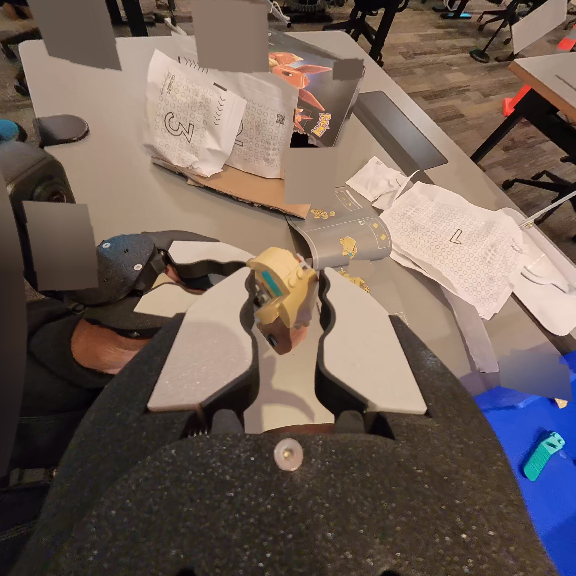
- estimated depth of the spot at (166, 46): 0.517 metres.
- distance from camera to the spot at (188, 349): 0.078 metres.
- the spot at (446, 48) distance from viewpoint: 2.856 metres.
